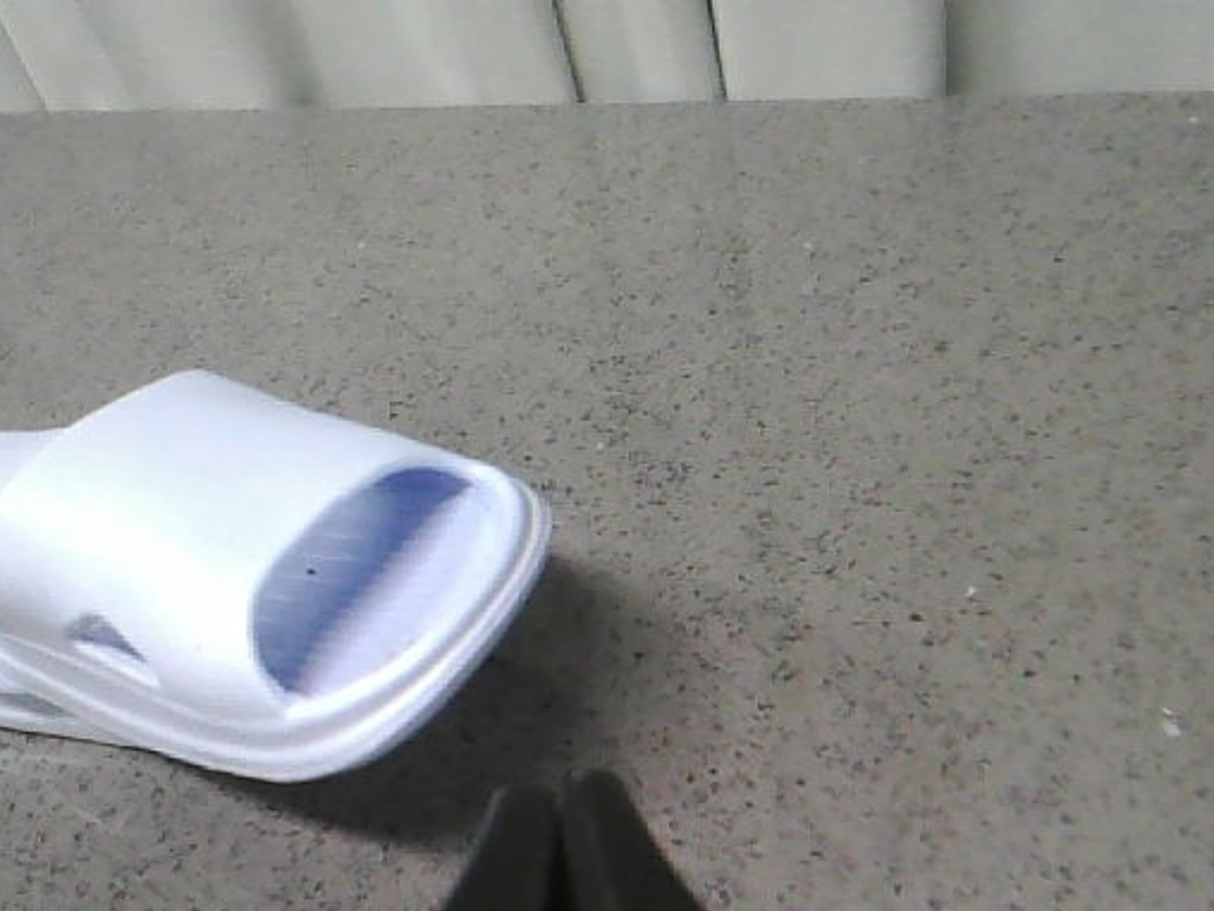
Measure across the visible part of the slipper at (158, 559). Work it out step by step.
Actual size ≈ 9.4 cm
Edges: (121, 743), (196, 372)
Size in pixels = √((196 - 121)² + (743 - 372)²) = 379 px
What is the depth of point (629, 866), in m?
0.094
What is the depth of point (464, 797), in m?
0.298
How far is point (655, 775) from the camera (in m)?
0.289
